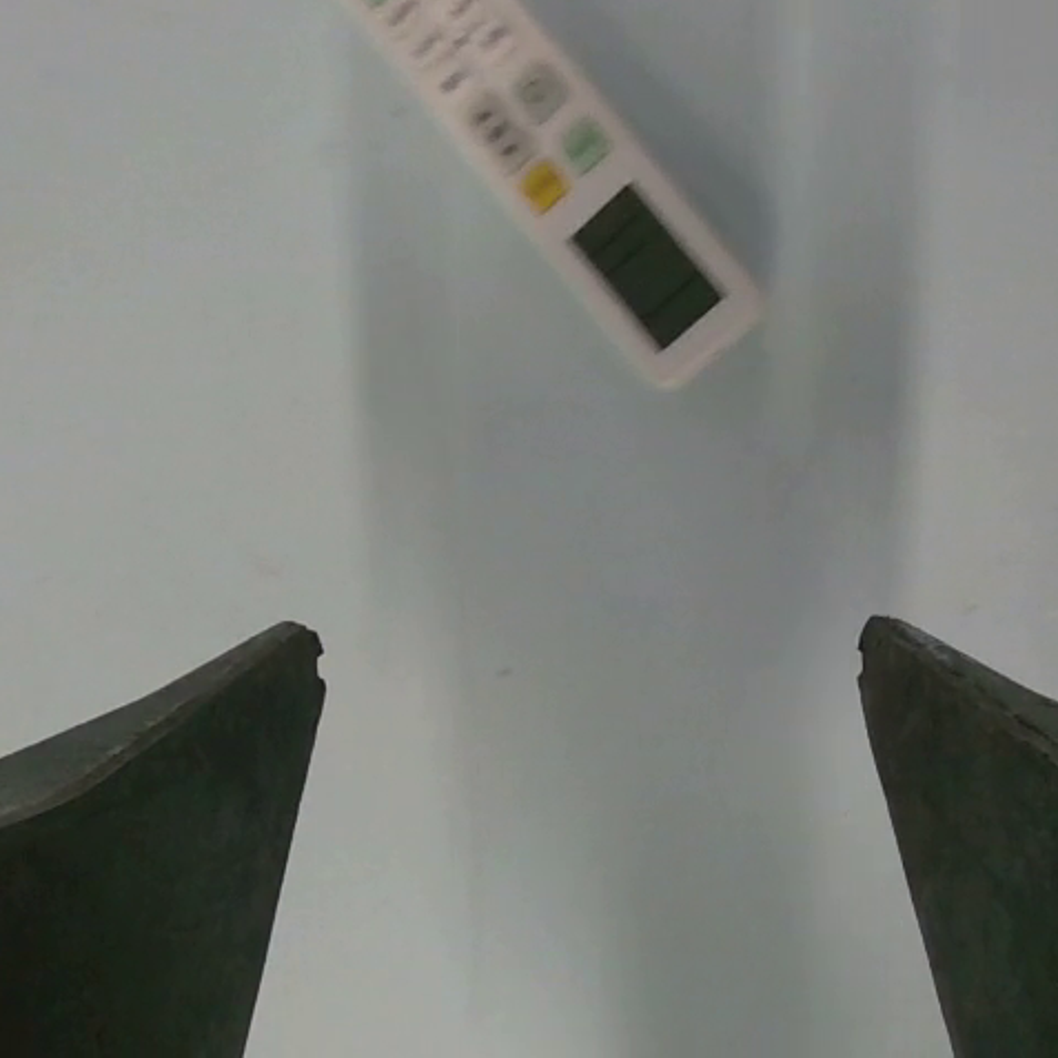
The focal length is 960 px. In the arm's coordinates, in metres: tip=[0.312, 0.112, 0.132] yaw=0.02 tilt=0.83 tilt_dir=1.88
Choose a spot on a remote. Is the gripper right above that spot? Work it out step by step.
Remote: pixel (619, 231)
Where the gripper would land: (716, 554)
Offset right in the picture ≈ -0.021 m
Offset up in the picture ≈ 0.082 m
Picture right, in the arm's axes = (cos(yaw), sin(yaw)) = (cos(0.02), sin(0.02)) = (1.000, 0.020)
Picture up, in the arm's axes = (-sin(yaw), cos(yaw)) = (-0.020, 1.000)
Move = offset right · picture right + offset up · picture up = -0.021 · (1.000, 0.020) + 0.082 · (-0.020, 1.000) = (-0.023, 0.082) m
Goal = tip + move = (0.312, 0.112) + (-0.023, 0.082) = (0.289, 0.194) m
Distance to move = √((-0.023)² + 0.082²) = 0.085 m
Lined up (within 0.02 m)? 0.085 ≥ 0.02, so no
